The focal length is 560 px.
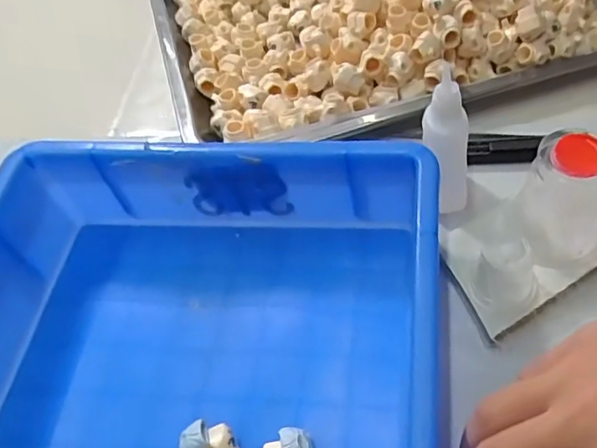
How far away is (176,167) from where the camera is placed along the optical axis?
13.15 inches

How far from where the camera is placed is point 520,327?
0.286 metres

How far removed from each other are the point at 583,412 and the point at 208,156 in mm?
233

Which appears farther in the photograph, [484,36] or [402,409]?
[484,36]

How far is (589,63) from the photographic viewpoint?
1.278 feet

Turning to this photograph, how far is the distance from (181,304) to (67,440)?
89mm

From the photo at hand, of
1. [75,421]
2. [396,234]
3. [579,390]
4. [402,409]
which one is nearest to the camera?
[579,390]

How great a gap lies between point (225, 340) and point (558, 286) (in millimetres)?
188

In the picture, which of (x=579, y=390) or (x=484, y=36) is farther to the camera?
(x=484, y=36)

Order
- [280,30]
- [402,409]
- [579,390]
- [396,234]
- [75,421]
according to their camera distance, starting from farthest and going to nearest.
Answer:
[280,30] > [396,234] > [75,421] > [402,409] > [579,390]

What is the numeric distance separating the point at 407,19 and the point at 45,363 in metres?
0.322

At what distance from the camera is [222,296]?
334 mm

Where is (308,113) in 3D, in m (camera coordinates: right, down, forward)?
(0.009, -0.076, 0.393)

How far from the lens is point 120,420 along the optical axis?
0.296 m

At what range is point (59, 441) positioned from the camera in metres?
0.294

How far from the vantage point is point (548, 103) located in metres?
0.393

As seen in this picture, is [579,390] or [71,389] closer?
[579,390]

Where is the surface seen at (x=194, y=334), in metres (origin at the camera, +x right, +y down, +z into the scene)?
(-0.057, 0.063, 0.320)

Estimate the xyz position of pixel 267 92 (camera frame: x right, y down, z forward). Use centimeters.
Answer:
(-2.0, -9.4, 41.6)

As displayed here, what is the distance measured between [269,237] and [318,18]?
206 mm

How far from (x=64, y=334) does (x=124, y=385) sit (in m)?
0.052

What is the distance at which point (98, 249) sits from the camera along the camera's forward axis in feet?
1.223

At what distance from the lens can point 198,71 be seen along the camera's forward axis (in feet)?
1.459
